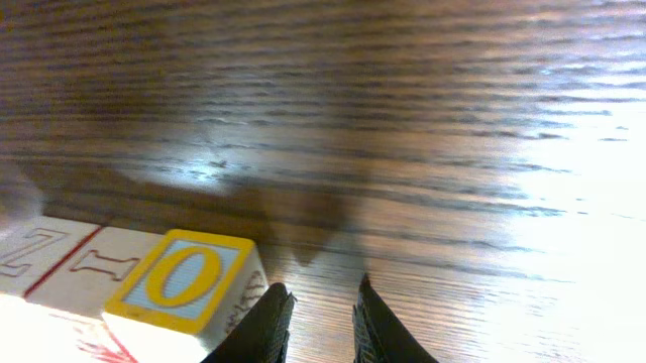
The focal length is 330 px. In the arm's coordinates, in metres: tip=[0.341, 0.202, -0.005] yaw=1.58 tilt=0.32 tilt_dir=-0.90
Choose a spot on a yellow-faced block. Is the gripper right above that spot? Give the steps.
Yellow-faced block: at (194, 286)
Spot straight below the gripper: (324, 285)
Gap right in the picture ≈ -0.029 m
Gap up in the picture ≈ 0.013 m
Picture right, in the arm's axes = (cos(yaw), sin(yaw)) = (cos(1.58), sin(1.58)) = (-0.009, 1.000)
Picture up, in the arm's axes = (-sin(yaw), cos(yaw)) = (-1.000, -0.009)
Move = gap right × picture right + gap up × picture up = -0.029 × (-0.009, 1.000) + 0.013 × (-1.000, -0.009) = (-0.013, -0.029) m
Target = tip + move = (0.341, 0.202) + (-0.013, -0.029) = (0.328, 0.173) m
Distance to move = √((-0.013)² + (-0.029)²) = 0.032 m
Lined up (within 0.02 m)? 0.032 ≥ 0.02, so no
